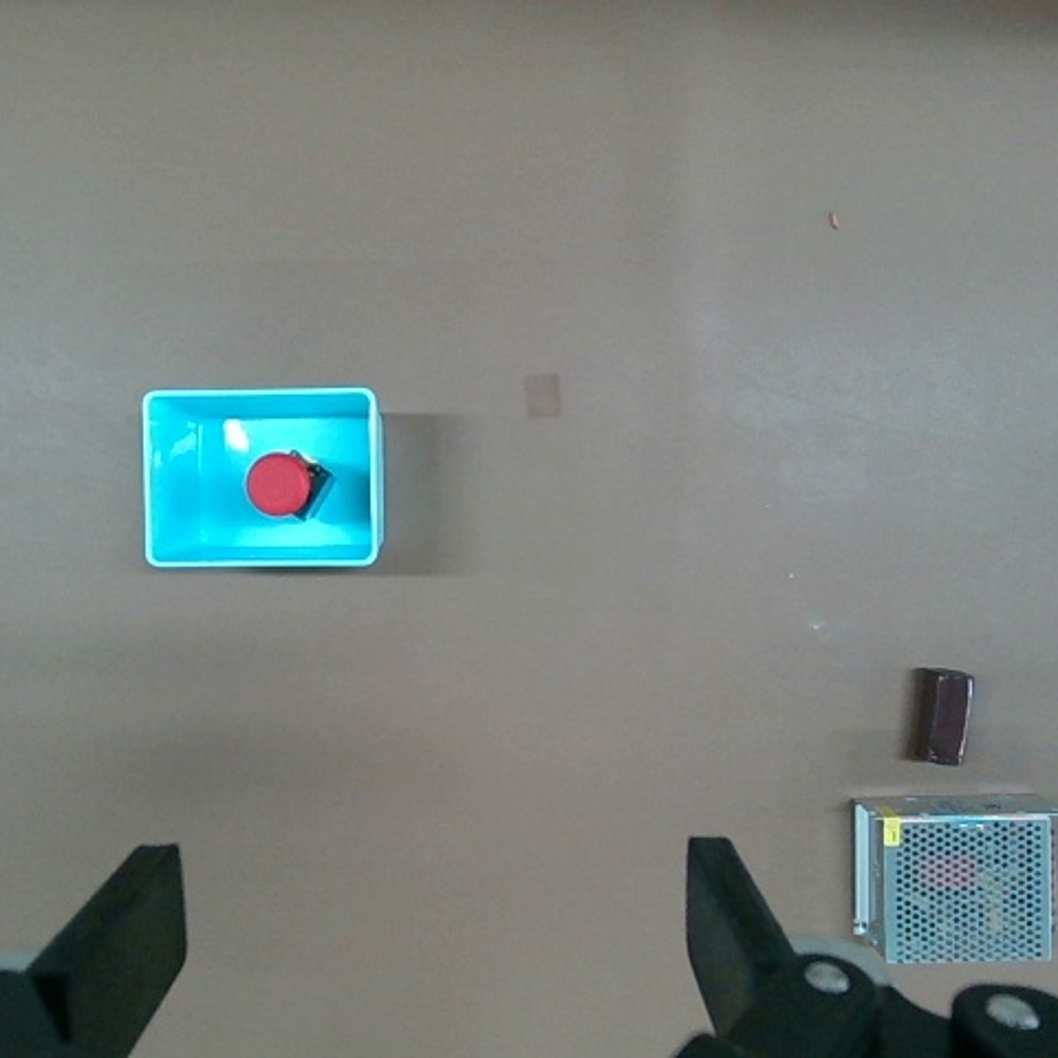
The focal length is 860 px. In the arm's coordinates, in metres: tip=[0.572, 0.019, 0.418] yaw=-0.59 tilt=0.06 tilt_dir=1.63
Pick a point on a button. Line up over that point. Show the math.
Button: at (278, 483)
Going straight down, the gripper lands at: (502, 602)
Gap right in the image ~ -0.128 m
Gap up in the image ~ 0.082 m
Image right, in the arm's axes = (cos(yaw), sin(yaw)) = (cos(-0.59), sin(-0.59)) = (0.831, -0.556)
Image up, in the arm's axes = (-sin(yaw), cos(yaw)) = (0.556, 0.831)
Move = gap right * image right + gap up * image up = -0.128 * (0.831, -0.556) + 0.082 * (0.556, 0.831) = (-0.061, 0.139) m
New position = tip + move = (0.572, 0.019) + (-0.061, 0.139) = (0.511, 0.158) m
Distance to move = sqrt((-0.061)**2 + 0.139**2) = 0.152 m
Lined up already (within 0.02 m)? 0.152 >= 0.02, so no
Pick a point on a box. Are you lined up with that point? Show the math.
Box: at (181, 549)
Going straight down, the gripper lands at: (502, 602)
Gap right in the image ~ -0.204 m
Gap up in the image ~ 0.042 m
Image right, in the arm's axes = (cos(yaw), sin(yaw)) = (cos(-0.59), sin(-0.59)) = (0.831, -0.556)
Image up, in the arm's axes = (-sin(yaw), cos(yaw)) = (0.556, 0.831)
Move = gap right * image right + gap up * image up = -0.204 * (0.831, -0.556) + 0.042 * (0.556, 0.831) = (-0.146, 0.148) m
New position = tip + move = (0.572, 0.019) + (-0.146, 0.148) = (0.426, 0.167) m
Distance to move = sqrt((-0.146)**2 + 0.148**2) = 0.208 m
Lined up (within 0.02 m)? 0.208 >= 0.02, so no
